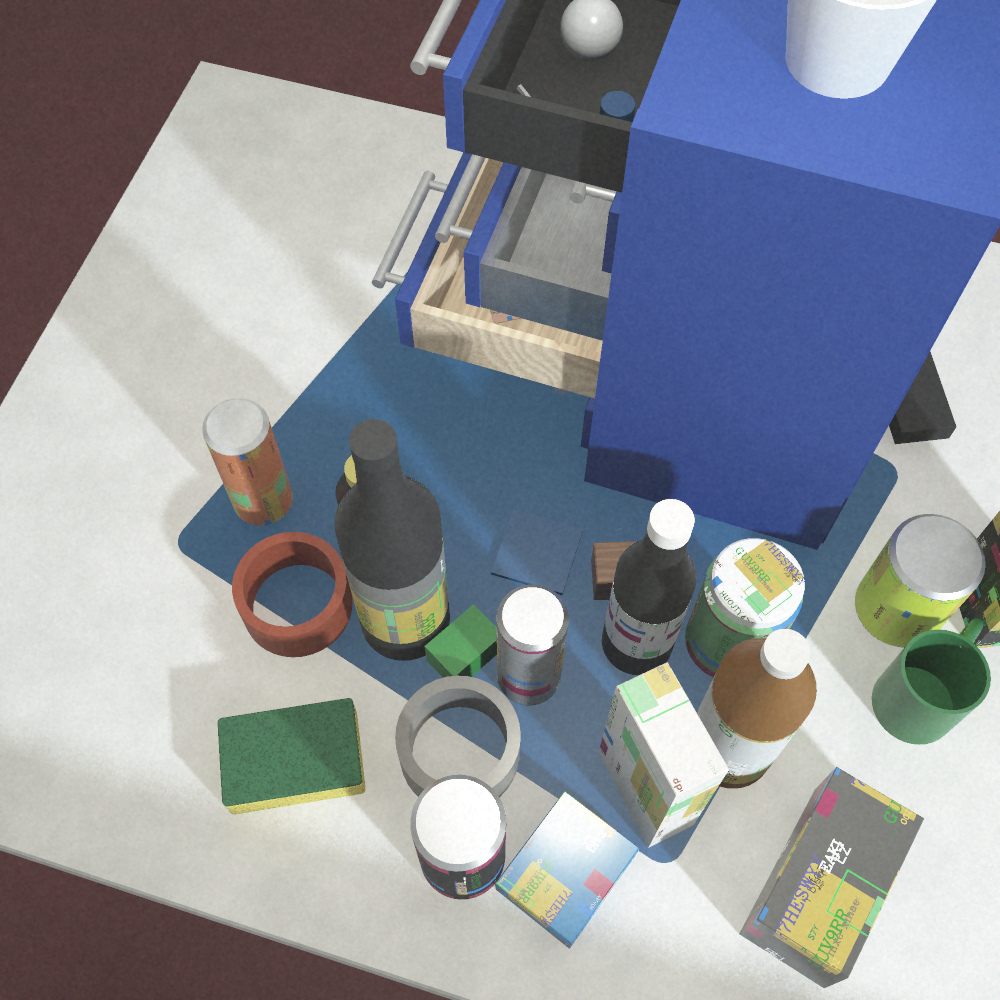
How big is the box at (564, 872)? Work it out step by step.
Real size ≈ 8.9 cm
Endpoints: (531, 917), (603, 821)
Size in pixels = √((603 − 531)² + (917 − 821)²) = 120 px
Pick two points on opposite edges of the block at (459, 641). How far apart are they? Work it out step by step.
Real size ≈ 4.3 cm
Endpoints: (447, 627), (481, 667)
Size in pixels = √((481 − 447)² + (667 − 627)²) = 52 px
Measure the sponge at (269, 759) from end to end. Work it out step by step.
Real size ≈ 10.9 cm
Endpoints: (220, 767), (360, 745)
Size in pixels = √((360 − 220)² + (767 − 745)²) = 142 px
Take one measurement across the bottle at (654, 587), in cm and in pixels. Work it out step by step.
Real size ≈ 5.8 cm
Endpoints: (614, 577), (691, 596)
Size in pixels = √((691 − 614)² + (596 − 577)²) = 79 px
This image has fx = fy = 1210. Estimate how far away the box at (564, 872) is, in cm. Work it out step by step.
Distance from the camera = focal length × real size / size in pixels = 1210 × 8.9 / 120 = 89.7 cm
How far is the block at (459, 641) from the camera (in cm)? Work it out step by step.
Distance from the camera = focal length × real size / size in pixels = 1210 × 4.3 / 52 = 100.1 cm
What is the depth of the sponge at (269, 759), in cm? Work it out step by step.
Distance from the camera = focal length × real size / size in pixels = 1210 × 10.9 / 142 = 92.9 cm
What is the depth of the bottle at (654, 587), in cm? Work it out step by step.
Distance from the camera = focal length × real size / size in pixels = 1210 × 5.8 / 79 = 88.8 cm
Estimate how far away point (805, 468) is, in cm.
95.4
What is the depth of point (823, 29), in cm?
67.0
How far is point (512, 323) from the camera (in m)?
1.04
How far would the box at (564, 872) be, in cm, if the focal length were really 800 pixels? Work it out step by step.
Distance from the camera = focal length × real size / size in pixels = 800 × 8.9 / 120 = 59.3 cm
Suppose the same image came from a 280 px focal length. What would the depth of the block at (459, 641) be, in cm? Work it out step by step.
Distance from the camera = focal length × real size / size in pixels = 280 × 4.3 / 52 = 23.2 cm
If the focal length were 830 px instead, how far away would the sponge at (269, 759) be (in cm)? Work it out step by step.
Distance from the camera = focal length × real size / size in pixels = 830 × 10.9 / 142 = 63.7 cm
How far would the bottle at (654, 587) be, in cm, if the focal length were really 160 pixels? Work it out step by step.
Distance from the camera = focal length × real size / size in pixels = 160 × 5.8 / 79 = 11.7 cm
